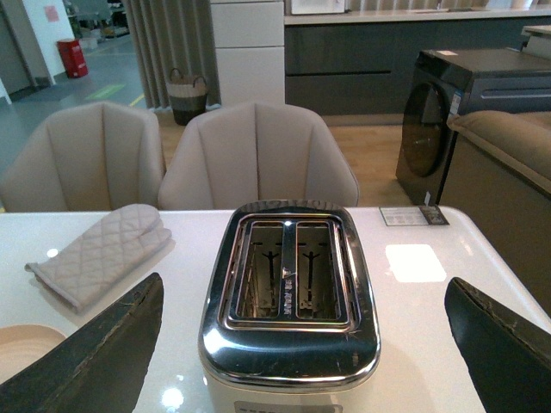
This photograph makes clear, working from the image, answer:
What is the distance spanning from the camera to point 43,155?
92.9 cm

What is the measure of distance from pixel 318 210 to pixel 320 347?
0.630 ft

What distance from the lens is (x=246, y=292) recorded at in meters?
0.324

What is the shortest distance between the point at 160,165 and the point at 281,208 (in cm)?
55.9

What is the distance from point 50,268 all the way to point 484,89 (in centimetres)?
174.4

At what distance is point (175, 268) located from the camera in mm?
619

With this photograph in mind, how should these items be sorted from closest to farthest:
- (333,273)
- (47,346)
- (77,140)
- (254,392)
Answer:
(254,392), (333,273), (47,346), (77,140)

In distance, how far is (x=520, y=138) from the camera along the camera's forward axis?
118.0 cm

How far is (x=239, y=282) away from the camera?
32.9 cm

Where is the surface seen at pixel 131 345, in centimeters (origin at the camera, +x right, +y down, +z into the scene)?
(-3.4, 3.2, 8.1)

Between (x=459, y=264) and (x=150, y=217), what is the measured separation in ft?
1.994

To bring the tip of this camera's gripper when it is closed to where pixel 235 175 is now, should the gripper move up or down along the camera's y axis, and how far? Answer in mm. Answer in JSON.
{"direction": "up", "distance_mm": 117}

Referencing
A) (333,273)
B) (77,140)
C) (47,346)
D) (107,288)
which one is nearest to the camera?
(333,273)

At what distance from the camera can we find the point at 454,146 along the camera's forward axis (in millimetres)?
1654

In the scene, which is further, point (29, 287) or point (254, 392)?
point (29, 287)

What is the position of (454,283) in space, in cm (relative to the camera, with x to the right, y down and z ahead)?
(5.1, 2.1, 9.7)

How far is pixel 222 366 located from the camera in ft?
0.837

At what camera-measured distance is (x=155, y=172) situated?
34.33 inches

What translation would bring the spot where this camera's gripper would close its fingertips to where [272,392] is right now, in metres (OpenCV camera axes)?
(-0.010, 0.112, 0.150)

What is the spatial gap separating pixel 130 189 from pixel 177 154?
0.205 m

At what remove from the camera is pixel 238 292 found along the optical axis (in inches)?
12.51

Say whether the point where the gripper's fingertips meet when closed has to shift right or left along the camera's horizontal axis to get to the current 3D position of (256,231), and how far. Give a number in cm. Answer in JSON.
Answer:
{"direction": "left", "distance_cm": 3.1}

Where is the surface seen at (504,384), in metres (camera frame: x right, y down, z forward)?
(0.053, 0.040, 0.078)

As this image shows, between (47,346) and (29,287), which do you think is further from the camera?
(29,287)

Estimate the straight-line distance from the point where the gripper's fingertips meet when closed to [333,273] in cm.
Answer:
25.0

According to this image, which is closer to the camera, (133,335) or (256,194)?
(133,335)

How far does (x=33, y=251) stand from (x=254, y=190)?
0.519 m
